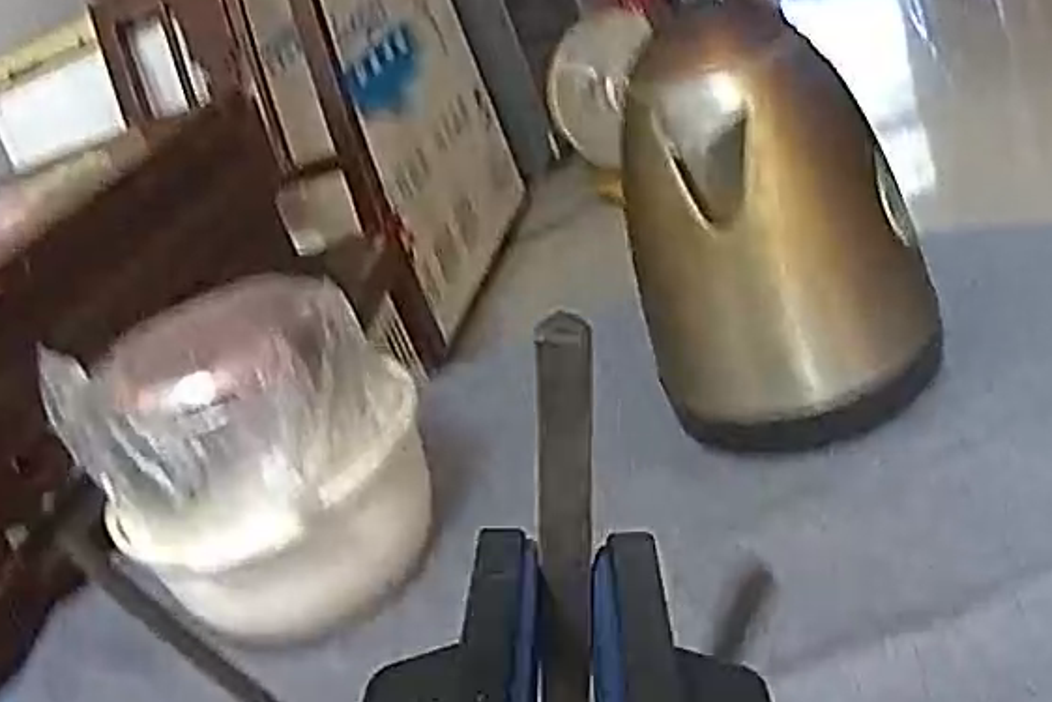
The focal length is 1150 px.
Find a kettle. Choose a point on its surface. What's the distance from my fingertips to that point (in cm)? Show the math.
Where the fingertips would meet: at (561, 575), depth ≈ 12.9 cm
Kettle: at (777, 261), depth ≈ 53.5 cm
Ahead = object depth - fingertip depth = 53.5 - 12.9 = 40.6 cm
Right of the fingertips ≈ 10.5 cm
Down from the fingertips ≈ -3.5 cm
Total distance = sqrt(ahead^2 + right^2 + down^2) = sqrt(40.6^2 + 10.5^2 + (-3.5)^2) = 42.1 cm
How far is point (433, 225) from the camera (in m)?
2.303
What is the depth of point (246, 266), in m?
0.991
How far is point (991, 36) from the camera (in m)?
2.956
